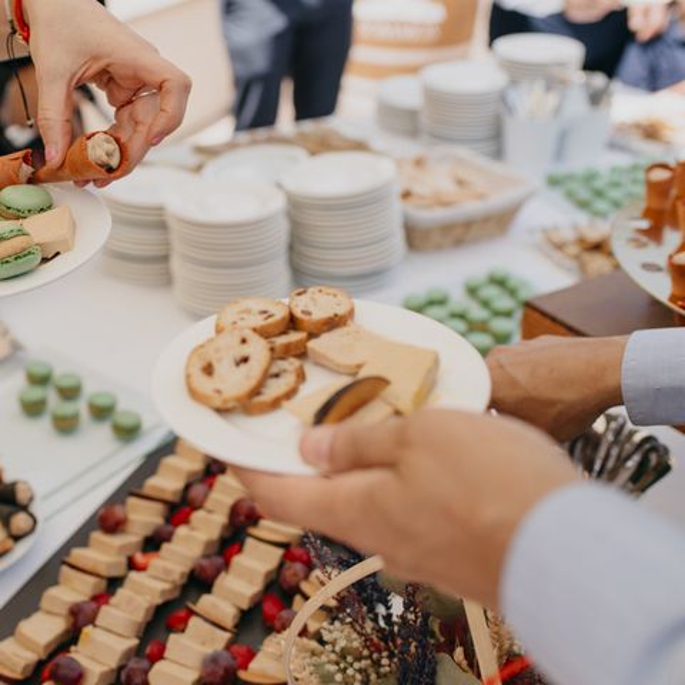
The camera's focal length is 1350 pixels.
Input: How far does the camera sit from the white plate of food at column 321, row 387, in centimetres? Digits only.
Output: 77.8
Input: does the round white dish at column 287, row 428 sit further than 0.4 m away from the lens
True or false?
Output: True.
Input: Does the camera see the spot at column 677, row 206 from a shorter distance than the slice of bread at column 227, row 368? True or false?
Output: False.
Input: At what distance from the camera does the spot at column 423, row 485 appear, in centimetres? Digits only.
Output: 62.7
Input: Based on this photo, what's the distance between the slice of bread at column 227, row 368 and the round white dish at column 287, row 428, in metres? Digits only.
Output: 0.051
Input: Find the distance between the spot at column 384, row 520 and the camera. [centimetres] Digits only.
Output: 64.2
